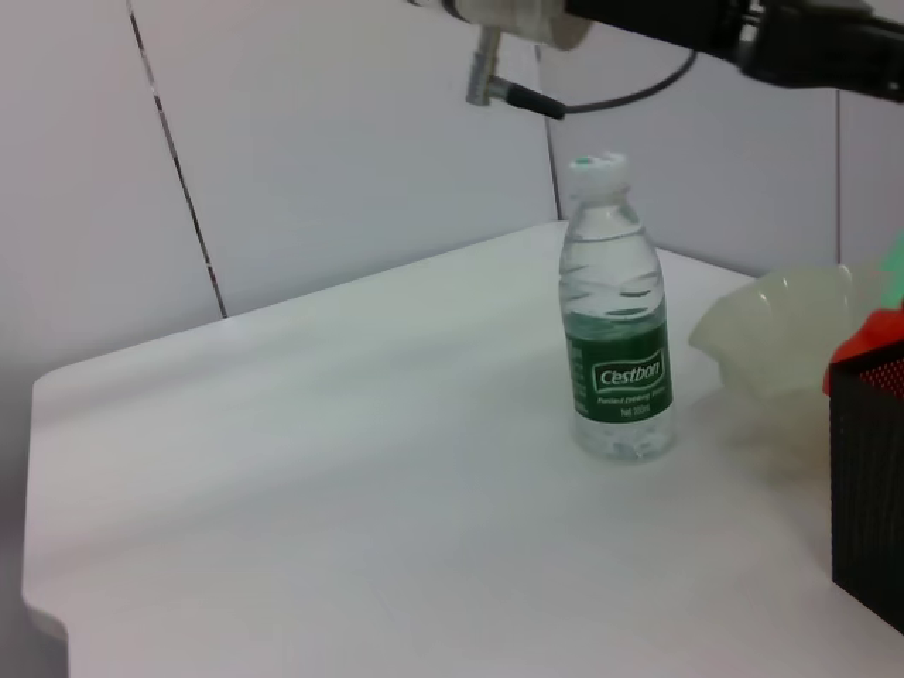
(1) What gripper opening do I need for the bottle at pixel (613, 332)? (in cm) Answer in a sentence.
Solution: In reality, the bottle at pixel (613, 332) is 6 centimetres wide.
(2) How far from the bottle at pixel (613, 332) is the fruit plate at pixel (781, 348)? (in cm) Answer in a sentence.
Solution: In the real scene, the fruit plate at pixel (781, 348) and the bottle at pixel (613, 332) are separated by 16 centimetres, point to point.
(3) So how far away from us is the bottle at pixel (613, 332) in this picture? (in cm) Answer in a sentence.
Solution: The camera sees the bottle at pixel (613, 332) at a depth of 48 centimetres.
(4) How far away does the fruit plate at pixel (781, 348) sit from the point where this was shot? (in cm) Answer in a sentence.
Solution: The fruit plate at pixel (781, 348) has a depth from the camera of 57 centimetres.
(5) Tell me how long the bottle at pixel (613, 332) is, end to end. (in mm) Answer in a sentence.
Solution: From one end to the other, the bottle at pixel (613, 332) is roughly 178 millimetres.
